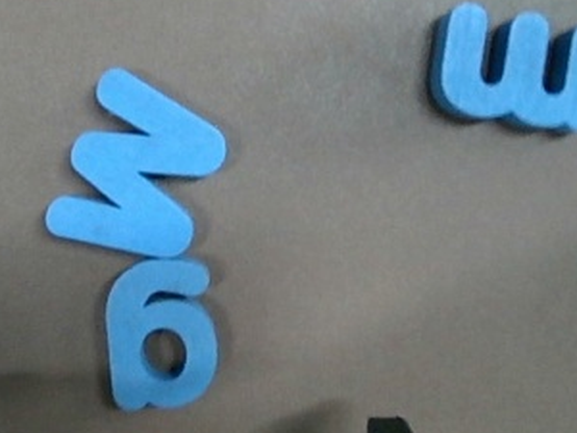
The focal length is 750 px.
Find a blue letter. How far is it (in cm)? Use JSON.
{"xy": [141, 310], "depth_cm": 16.4}
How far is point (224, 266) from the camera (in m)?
0.170
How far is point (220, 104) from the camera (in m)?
0.169
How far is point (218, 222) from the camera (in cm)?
17.0
